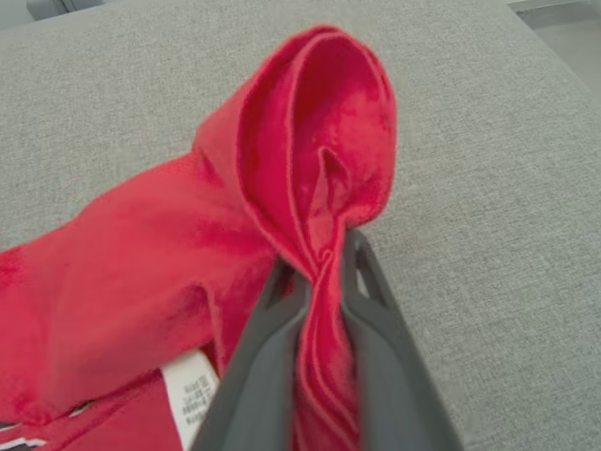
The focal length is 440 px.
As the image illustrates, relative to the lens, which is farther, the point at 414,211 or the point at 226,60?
the point at 226,60

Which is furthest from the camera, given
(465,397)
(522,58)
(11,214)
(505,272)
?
(522,58)

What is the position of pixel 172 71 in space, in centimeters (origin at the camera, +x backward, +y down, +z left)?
(-29.3, -10.5, 8.7)

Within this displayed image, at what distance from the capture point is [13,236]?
0.758ft

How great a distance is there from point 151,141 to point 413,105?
16.0 centimetres

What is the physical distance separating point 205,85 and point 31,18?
563 millimetres

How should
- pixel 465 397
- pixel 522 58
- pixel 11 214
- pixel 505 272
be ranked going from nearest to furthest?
pixel 465 397 < pixel 505 272 < pixel 11 214 < pixel 522 58

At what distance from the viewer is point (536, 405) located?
180 millimetres

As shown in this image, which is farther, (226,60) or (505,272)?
(226,60)

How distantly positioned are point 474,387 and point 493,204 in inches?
3.68

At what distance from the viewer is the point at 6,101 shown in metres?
0.290

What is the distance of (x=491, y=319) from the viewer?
197 mm

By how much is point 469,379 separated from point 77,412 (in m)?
0.157

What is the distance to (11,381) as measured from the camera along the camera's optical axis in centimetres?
17.4

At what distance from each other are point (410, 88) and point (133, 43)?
8.05 inches

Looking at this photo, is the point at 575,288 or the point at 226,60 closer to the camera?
the point at 575,288

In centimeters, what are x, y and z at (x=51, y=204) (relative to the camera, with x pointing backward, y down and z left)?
(-24.0, -1.2, 13.7)

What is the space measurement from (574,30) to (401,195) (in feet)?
3.029

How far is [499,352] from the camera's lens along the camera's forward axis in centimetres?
19.0

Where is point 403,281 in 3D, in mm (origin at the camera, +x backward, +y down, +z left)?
(-207, 27, -49)

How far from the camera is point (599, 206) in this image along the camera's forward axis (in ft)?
0.737

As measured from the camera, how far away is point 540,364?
0.187 m

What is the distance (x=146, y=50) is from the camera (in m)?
0.310
